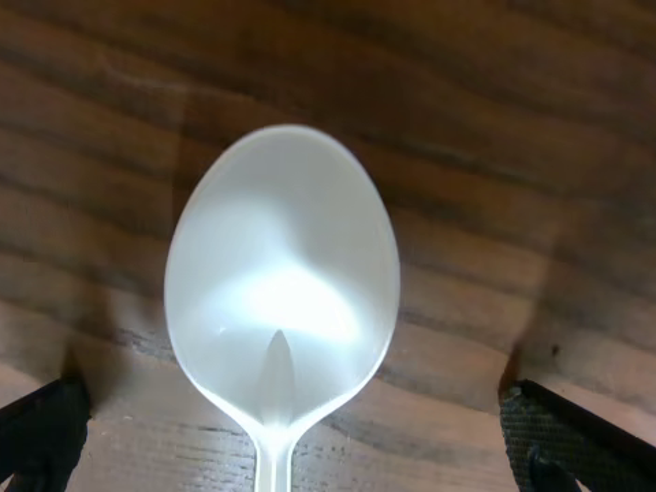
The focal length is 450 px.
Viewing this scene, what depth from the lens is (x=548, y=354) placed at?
9.7 cm

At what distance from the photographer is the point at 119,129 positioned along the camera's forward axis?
6.6 centimetres

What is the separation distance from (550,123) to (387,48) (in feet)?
0.096

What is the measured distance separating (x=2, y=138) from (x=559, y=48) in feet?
0.282

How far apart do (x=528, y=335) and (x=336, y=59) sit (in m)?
0.067

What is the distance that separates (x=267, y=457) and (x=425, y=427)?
38 mm

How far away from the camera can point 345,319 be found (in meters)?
0.083

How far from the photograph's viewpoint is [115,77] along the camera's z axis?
0.206ft

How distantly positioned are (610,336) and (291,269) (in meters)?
0.069

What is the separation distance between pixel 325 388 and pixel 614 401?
6.9cm

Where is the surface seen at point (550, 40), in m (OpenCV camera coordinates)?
(0.032, -0.030, 0.067)

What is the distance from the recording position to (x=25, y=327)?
0.082 m

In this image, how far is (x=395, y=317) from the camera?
8.5cm

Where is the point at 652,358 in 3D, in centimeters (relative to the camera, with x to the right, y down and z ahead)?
(6.9, 2.4, 10.1)

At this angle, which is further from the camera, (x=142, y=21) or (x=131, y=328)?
(x=131, y=328)

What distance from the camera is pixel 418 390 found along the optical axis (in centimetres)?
9.9

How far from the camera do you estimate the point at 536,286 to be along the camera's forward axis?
8.8 centimetres

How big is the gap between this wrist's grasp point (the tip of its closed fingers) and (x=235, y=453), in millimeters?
22

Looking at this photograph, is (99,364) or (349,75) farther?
(99,364)

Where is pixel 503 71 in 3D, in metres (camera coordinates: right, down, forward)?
(0.026, -0.026, 0.069)

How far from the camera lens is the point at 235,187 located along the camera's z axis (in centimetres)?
6.9

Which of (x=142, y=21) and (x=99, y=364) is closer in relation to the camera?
(x=142, y=21)

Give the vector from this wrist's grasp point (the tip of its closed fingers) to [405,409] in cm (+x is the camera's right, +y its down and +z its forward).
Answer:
(2.6, 0.3, 0.7)

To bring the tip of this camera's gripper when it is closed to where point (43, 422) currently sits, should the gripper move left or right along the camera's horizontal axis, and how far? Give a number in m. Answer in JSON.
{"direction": "left", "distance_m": 0.043}
